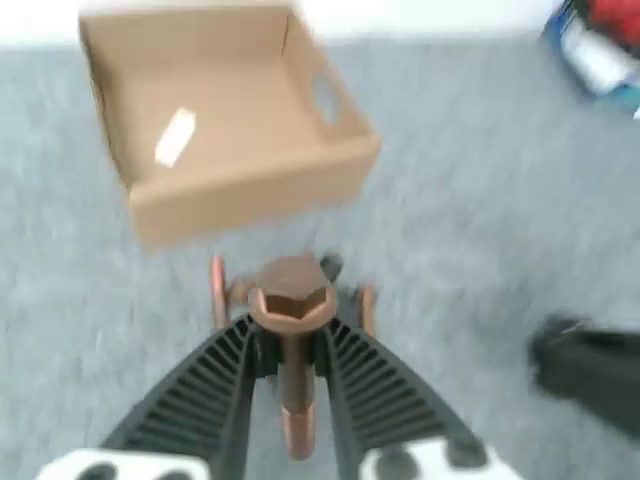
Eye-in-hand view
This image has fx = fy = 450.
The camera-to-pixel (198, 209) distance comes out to 311 mm.
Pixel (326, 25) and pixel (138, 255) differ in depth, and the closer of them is pixel (138, 255).
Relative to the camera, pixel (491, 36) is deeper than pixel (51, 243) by 280 mm.
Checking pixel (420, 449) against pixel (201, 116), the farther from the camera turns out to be pixel (201, 116).
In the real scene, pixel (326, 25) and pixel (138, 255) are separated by 346 mm, point to point.
